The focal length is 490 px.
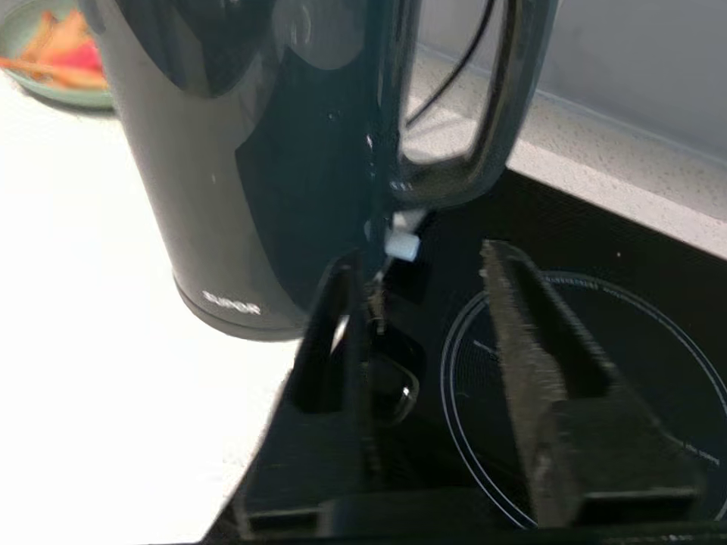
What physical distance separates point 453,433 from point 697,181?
0.322m

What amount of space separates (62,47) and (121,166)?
155mm

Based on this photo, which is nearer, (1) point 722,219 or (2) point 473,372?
(2) point 473,372

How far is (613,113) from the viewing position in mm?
417

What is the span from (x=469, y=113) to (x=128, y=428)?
35.9cm

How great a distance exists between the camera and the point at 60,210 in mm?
323

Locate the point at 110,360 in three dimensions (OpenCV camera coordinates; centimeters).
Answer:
(-13.5, 4.7, 26.7)

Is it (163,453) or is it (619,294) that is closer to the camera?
(163,453)

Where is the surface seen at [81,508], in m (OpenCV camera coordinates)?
(-0.128, 0.107, 0.226)

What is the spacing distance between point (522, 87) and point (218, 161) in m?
0.119

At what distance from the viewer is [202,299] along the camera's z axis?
0.277 meters

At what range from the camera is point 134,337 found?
27.6 cm

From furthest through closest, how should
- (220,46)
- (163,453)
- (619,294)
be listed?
(619,294)
(163,453)
(220,46)

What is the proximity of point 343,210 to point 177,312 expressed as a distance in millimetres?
126

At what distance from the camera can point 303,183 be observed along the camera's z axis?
207mm

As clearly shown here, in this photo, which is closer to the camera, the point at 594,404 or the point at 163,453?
the point at 594,404

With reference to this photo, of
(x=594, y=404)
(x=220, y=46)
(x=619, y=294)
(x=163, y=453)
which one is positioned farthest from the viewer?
(x=619, y=294)

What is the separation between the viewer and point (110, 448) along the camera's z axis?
0.793 ft

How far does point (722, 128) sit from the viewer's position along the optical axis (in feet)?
1.252

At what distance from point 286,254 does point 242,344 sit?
72 mm

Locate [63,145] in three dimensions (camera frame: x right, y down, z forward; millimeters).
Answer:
(-213, -90, 356)

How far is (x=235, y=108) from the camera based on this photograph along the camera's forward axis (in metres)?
0.176

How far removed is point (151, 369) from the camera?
0.267 meters
